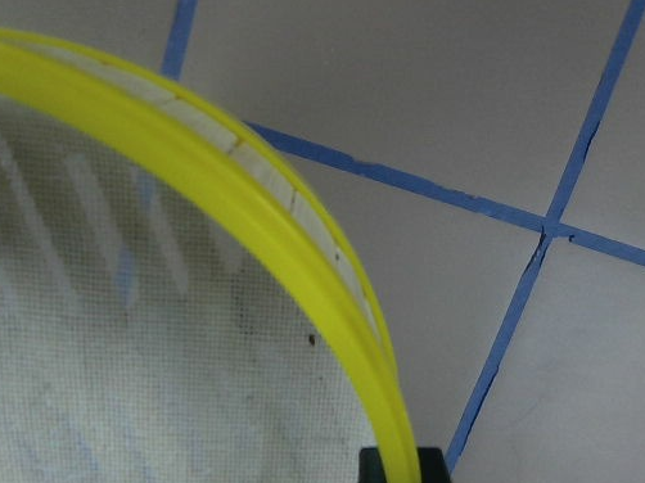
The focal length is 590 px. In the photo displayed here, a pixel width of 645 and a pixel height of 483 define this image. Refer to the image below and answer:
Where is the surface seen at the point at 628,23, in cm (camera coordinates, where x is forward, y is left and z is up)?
(32.8, -17.3, 12.3)

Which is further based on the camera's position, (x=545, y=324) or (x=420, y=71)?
(x=545, y=324)

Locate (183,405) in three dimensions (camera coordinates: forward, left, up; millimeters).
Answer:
(196, 46, -54)

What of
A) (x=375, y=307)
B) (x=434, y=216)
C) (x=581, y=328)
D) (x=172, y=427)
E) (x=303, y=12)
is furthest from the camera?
(x=581, y=328)

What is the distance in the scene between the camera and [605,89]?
1.109 ft

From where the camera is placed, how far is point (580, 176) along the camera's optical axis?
0.35 metres

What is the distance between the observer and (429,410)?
39.3 centimetres

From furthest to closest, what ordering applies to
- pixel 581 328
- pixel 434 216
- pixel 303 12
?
1. pixel 581 328
2. pixel 434 216
3. pixel 303 12

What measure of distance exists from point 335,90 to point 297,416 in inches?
7.96

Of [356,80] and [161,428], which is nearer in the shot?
[161,428]

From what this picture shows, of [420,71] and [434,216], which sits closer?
[420,71]

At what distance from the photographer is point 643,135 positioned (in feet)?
1.13

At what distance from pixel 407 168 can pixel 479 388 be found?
0.16 metres

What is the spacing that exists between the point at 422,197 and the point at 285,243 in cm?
25.2

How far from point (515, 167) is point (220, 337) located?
9.04 inches

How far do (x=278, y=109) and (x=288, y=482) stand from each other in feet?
0.68

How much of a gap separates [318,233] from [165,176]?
32 mm

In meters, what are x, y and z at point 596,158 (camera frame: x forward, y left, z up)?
(0.349, -0.165, 0.050)

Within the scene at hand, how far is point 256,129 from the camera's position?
34.0 centimetres

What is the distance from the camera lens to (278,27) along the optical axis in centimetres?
32.6

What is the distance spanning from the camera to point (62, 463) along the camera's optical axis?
0.670 feet

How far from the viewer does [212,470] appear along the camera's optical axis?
199mm

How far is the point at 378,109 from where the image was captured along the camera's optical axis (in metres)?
0.34
